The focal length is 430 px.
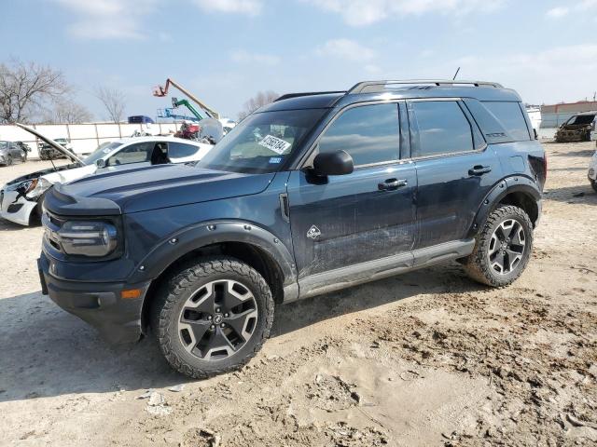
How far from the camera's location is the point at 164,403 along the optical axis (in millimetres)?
2801

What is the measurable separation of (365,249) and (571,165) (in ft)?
47.6

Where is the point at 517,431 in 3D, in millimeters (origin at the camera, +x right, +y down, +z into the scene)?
(1229, 1171, 2416)

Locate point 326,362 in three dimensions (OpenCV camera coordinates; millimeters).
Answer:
(205, 1039, 3205)

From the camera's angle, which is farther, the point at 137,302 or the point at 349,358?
the point at 349,358

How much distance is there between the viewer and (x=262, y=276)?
3297mm

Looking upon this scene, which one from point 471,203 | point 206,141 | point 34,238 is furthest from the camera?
point 206,141

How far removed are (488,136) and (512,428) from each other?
2.79 meters

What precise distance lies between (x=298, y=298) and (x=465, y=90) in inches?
105

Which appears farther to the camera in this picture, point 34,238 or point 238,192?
point 34,238

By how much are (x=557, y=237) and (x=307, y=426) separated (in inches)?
208

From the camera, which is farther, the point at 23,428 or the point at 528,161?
the point at 528,161

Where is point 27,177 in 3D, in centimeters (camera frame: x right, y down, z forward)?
(-517, -88, 821)

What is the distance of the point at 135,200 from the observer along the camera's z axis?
9.00 ft

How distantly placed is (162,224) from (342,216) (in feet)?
4.43

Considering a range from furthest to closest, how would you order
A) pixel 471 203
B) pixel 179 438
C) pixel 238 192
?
pixel 471 203 → pixel 238 192 → pixel 179 438

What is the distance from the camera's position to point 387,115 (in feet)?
12.0

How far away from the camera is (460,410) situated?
2.63 metres

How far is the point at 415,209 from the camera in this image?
3.69 m

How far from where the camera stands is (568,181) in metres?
11.5

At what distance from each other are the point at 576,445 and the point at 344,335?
1728 millimetres

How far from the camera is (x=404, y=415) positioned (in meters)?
2.60

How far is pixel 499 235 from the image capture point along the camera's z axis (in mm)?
4336
